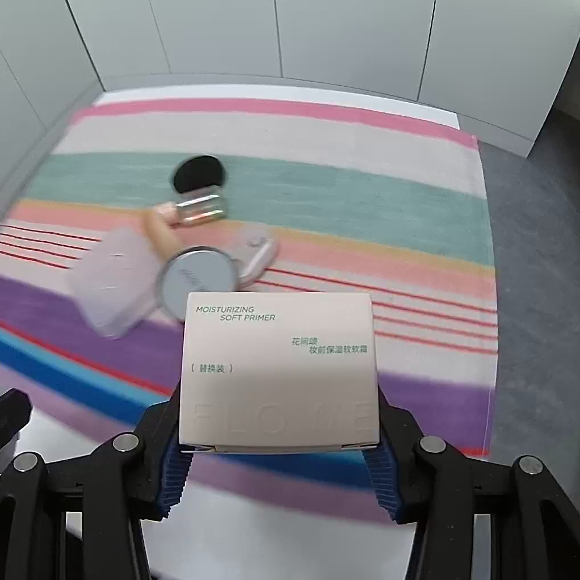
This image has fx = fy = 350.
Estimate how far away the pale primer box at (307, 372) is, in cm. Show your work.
Physical span: about 4.9 cm
Edge pixels: (182, 372), (375, 372)
Span in the image = 375 - 182 = 193 px
Distance = focal length * physical span / span in the image = 350 * 4.9 / 193 = 8.9 cm
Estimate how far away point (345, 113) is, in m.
0.38
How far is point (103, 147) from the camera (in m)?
0.39
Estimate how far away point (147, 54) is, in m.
1.11
